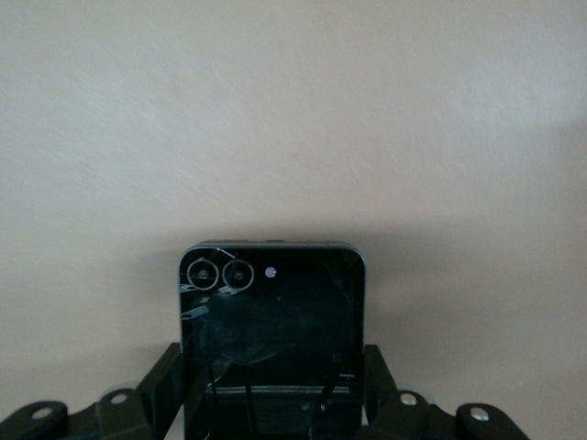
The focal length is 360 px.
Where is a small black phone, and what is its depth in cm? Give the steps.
Position in the image: (271, 312)
Edges: (182, 340), (362, 340)
Apparent span = 362 − 182 = 180 px
Real span ≈ 7.2 cm
Depth = focal length × real span ÷ apparent span = 360 × 7.2 ÷ 180 = 14.4 cm
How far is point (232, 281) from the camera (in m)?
0.139
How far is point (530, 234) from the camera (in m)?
0.194
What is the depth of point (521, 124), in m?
0.188
